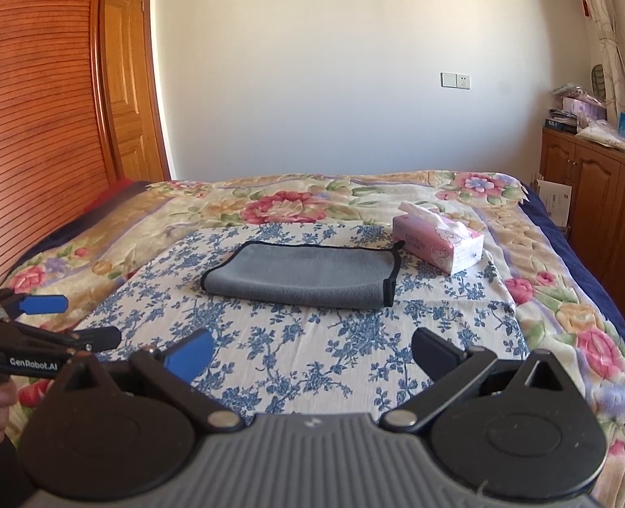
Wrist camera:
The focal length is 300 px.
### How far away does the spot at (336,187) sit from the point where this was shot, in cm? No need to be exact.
97

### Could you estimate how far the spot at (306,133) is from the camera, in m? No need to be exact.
1.73

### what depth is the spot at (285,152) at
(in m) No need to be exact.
1.82

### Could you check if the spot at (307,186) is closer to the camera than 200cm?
yes

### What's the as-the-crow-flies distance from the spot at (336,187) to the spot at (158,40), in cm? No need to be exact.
188

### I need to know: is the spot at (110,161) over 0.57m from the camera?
yes

